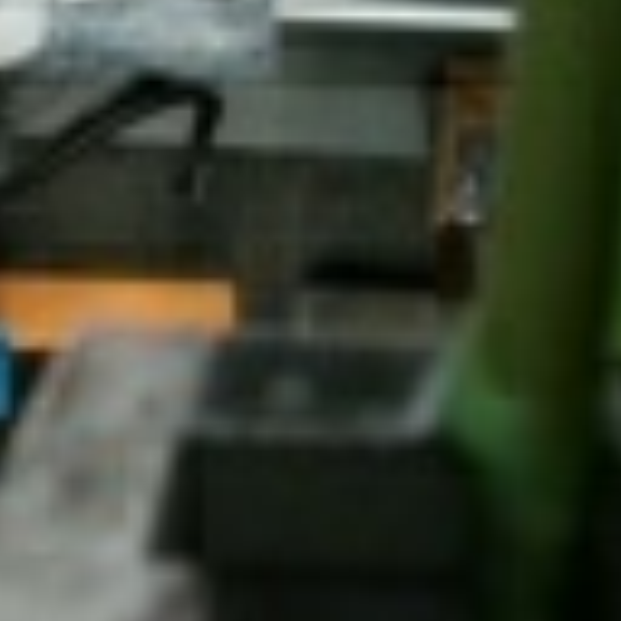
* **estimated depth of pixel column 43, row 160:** 1.50 metres.
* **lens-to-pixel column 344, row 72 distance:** 1.76 metres.
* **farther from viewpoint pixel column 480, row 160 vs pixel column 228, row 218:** Pixel column 228, row 218.
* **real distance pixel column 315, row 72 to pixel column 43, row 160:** 0.40 metres.
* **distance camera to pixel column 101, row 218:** 2.15 metres.
